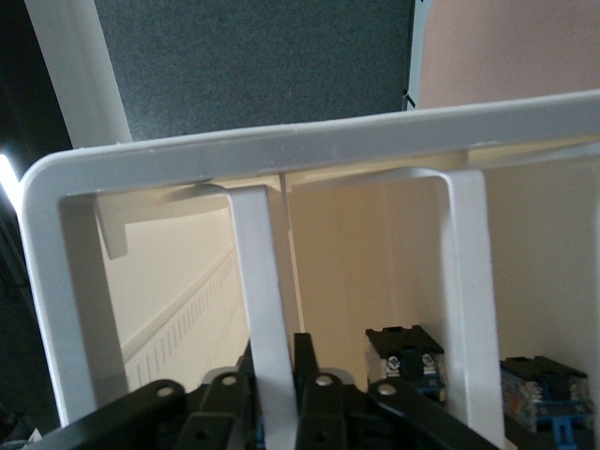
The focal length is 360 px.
* **more distant of point (339, 132) / point (433, 180):** point (433, 180)
* **lens-to-point (244, 277) distance (millimetres):** 118
* **camera depth of point (463, 183) (millimetres):** 118
* **point (573, 24) depth from viewpoint (millimetres):** 264
* **depth at point (464, 344) (millimetres):** 125
* **range to point (584, 103) (millimetres):** 112
* **Euclidean point (573, 24)–point (433, 180) (millimetres):** 239
* **point (584, 103)–point (463, 183) distance (millimetres):** 43
